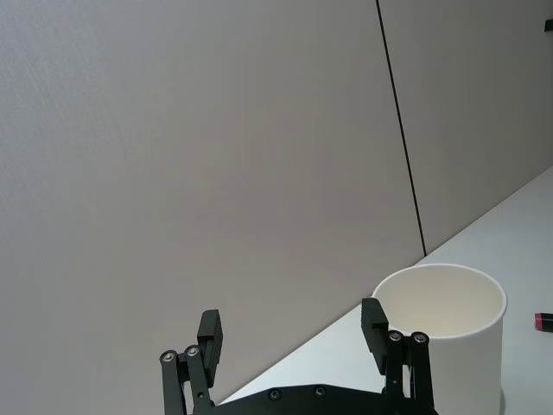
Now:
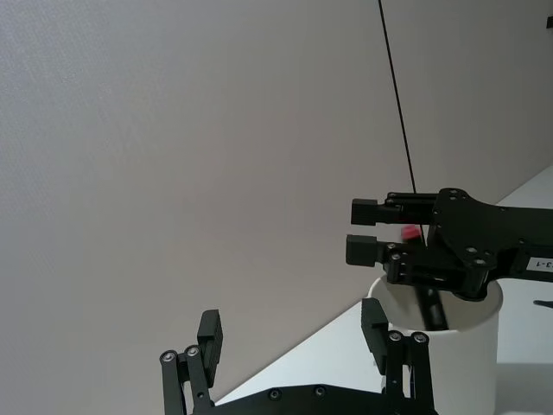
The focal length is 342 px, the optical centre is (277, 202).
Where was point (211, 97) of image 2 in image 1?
[211, 102]
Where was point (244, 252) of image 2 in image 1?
[245, 255]
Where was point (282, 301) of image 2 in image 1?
[282, 304]
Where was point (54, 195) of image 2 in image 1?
[55, 200]
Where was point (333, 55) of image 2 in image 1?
[332, 60]
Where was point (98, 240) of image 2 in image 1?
[99, 245]
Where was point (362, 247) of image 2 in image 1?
moved
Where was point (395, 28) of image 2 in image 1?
[393, 33]
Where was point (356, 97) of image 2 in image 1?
[355, 101]
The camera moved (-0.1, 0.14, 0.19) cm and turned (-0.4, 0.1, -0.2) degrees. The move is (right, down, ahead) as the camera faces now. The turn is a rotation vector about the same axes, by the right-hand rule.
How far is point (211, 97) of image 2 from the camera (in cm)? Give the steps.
Match in image 1: (211, 102)
Lens distortion: small
Without the rotation = (211, 102) rotated by (0.4, -0.1, 0.2) degrees = (211, 99)
Shift in y = 99 − 97 = 2 px, too small to triangulate
Estimated depth ≈ 32.0 cm
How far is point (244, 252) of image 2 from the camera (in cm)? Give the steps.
Match in image 1: (245, 255)
Lens distortion: small
Without the rotation = (245, 255) rotated by (0.4, -0.1, 0.2) degrees = (244, 252)
Shift in x = 244 − 244 = 0 px, too small to triangulate
Estimated depth ≈ 35.4 cm
